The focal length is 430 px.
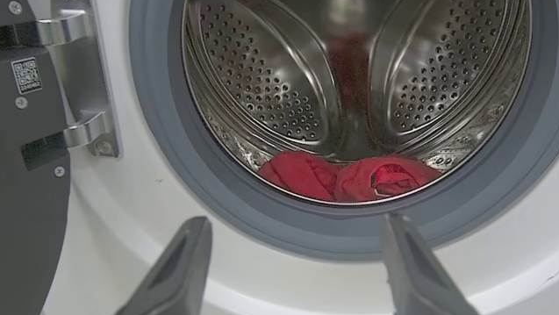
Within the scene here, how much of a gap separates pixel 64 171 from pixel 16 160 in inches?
1.54

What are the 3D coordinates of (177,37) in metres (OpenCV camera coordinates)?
(-0.079, -0.093, 0.353)

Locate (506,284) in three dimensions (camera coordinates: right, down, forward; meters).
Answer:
(0.213, 0.119, 0.383)

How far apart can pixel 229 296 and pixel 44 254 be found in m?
0.177

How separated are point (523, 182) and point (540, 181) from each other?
15 millimetres

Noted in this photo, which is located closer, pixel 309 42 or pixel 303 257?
pixel 303 257

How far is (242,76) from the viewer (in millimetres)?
753

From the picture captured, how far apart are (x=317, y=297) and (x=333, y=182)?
0.597 feet

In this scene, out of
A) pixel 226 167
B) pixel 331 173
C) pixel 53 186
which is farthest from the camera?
pixel 331 173

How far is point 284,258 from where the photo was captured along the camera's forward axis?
41.5 centimetres

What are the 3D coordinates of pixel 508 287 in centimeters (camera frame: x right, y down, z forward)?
(21.4, 12.1, 38.1)

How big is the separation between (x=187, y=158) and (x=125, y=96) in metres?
0.069

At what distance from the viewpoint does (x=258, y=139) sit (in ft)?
2.605

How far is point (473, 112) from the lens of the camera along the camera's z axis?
70.1cm

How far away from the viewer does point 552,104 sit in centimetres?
31.5

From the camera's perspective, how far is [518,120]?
0.354 m

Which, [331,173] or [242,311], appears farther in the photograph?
[331,173]

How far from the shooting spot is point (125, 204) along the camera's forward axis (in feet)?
1.340

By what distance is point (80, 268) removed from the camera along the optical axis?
42.3 cm

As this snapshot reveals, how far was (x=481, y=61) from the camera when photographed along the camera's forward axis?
2.283 ft

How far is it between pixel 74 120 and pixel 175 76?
9.0 cm

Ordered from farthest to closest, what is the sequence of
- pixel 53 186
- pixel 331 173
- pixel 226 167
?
pixel 331 173 → pixel 226 167 → pixel 53 186

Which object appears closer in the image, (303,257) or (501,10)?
(303,257)
